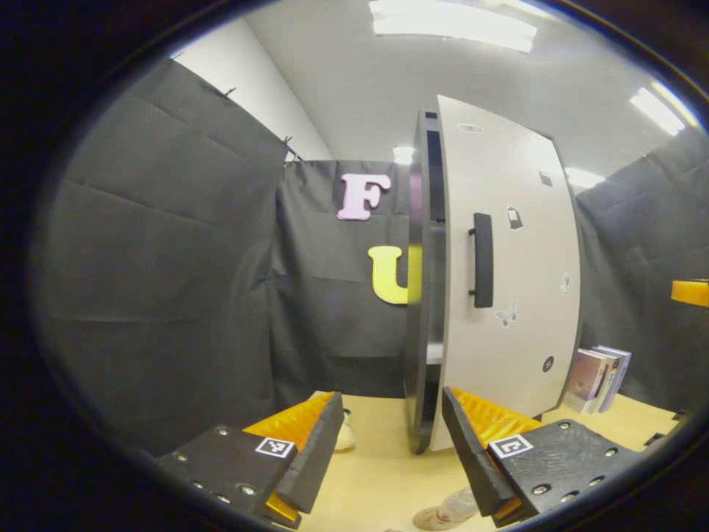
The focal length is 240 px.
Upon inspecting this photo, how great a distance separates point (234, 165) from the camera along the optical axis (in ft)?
3.049

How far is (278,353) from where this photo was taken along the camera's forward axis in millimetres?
1072

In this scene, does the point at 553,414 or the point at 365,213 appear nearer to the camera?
the point at 553,414

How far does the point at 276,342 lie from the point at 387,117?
2.760 m

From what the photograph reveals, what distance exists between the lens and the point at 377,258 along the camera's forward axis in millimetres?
1200

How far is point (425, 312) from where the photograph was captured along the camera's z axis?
16.42 inches

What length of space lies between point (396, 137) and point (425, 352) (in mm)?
3046

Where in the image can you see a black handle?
(481, 260)

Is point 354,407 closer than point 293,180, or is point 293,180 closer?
point 354,407

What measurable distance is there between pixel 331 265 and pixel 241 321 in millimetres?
538

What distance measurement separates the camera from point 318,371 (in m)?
1.047

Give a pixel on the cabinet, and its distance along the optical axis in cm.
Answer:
(422, 310), 41.9 cm

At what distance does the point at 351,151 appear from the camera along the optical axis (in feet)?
10.001

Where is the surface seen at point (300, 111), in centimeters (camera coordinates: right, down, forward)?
(-68.0, -194.7, 206.5)

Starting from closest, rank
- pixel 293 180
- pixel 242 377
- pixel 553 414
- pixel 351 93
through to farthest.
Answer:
pixel 553 414 < pixel 242 377 < pixel 293 180 < pixel 351 93

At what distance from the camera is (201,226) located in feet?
2.573

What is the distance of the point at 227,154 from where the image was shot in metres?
0.875

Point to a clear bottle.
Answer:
[449,508]

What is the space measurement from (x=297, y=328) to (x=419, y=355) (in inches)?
31.56

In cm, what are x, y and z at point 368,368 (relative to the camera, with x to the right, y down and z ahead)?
(5.3, 55.2, 102.9)

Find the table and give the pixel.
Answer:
[381, 473]
